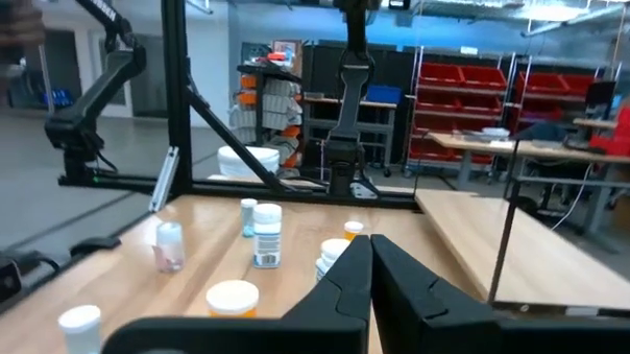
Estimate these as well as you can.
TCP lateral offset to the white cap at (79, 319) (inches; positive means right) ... -8.4
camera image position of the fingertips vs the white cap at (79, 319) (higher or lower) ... higher
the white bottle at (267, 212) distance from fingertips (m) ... 0.370
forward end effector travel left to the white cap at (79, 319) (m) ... 0.116
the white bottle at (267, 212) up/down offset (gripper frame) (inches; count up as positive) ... -5.4
